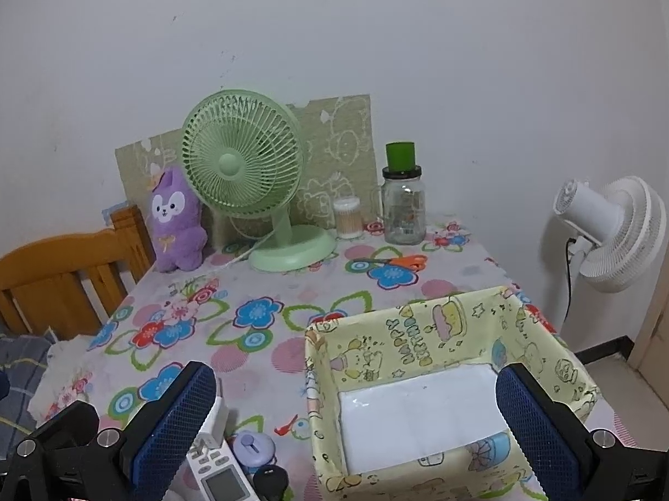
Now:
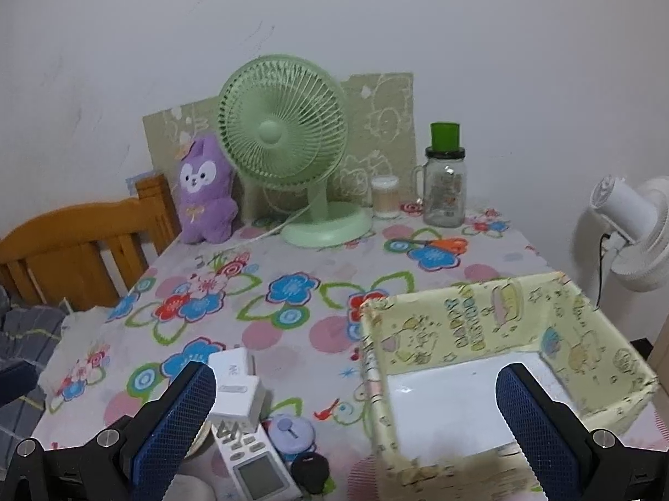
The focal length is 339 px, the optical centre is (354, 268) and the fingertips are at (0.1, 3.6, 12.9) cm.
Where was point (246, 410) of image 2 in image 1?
[210, 428]
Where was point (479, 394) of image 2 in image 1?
[431, 407]
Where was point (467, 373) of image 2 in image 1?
[418, 387]
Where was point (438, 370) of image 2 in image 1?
[388, 385]
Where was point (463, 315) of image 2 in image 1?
[406, 333]
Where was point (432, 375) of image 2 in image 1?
[383, 390]
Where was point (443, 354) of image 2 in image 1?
[391, 370]
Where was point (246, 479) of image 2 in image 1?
[212, 490]
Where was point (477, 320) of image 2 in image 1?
[420, 337]
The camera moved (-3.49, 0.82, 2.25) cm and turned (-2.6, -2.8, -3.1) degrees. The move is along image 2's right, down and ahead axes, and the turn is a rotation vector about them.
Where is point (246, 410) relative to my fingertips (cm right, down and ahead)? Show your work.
Match in image 1: (210, 428)
Lens distortion: too large to triangulate
Depth ~ 24.5 cm
Right of the camera ~ -8.6 cm
Down from the camera ~ 11.4 cm
From the fingertips = (right, down, depth) - fingertips = (-8.6, 11.4, 24.5) - (0.1, 3.6, 12.9) = (-8.7, 7.8, 11.6) cm
Would the fingertips close on that exact spot? no
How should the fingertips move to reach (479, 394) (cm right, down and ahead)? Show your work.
Match in image 1: (431, 407)
Lens distortion: too large to triangulate
Depth ~ 27.9 cm
Right of the camera ~ 11.3 cm
Down from the camera ~ 11.5 cm
From the fingertips = (right, down, depth) - fingertips = (11.3, 11.5, 27.9) - (0.1, 3.6, 12.9) = (11.2, 7.9, 15.0) cm
Would the fingertips close on that exact spot? no
